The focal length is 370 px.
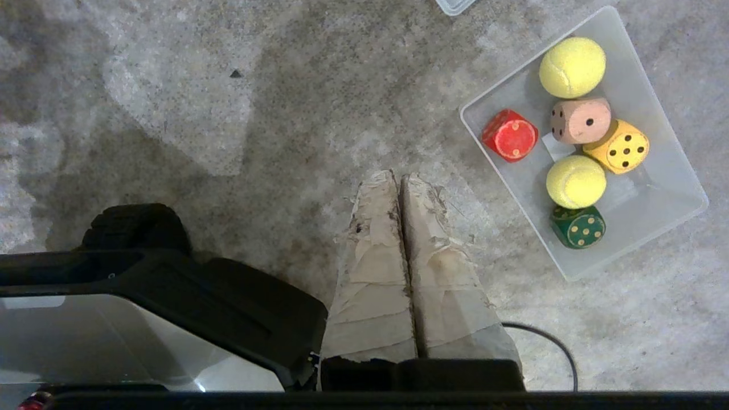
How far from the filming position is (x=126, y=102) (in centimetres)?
47.9

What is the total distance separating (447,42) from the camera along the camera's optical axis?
1.429 ft

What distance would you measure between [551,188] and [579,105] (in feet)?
0.338

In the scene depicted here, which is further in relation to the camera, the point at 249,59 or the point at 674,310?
the point at 674,310

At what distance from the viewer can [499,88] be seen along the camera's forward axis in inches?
17.60

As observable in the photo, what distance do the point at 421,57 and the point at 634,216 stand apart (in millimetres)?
335

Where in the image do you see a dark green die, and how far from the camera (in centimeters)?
[578,227], 45.9 centimeters

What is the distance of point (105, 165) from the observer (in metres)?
0.511

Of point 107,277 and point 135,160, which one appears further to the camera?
point 135,160

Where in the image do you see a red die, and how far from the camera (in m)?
[510,135], 0.419 m

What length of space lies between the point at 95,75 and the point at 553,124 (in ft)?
1.898

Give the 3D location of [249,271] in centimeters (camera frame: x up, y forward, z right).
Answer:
(-9.5, 54.1, -17.2)

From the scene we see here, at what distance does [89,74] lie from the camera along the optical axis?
1.539 ft

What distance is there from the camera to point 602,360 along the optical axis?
592 mm

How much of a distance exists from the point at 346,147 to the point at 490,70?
20.1 cm

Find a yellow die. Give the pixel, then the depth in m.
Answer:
(622, 146), 0.420 m

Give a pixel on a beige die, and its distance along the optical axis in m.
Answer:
(580, 120), 0.411 m

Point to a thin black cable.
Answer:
(560,343)

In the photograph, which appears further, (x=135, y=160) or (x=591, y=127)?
(x=135, y=160)

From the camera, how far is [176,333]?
307mm

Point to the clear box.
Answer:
(655, 216)

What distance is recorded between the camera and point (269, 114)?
0.476 meters

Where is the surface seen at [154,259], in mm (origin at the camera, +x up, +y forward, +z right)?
(-49, 341, -197)
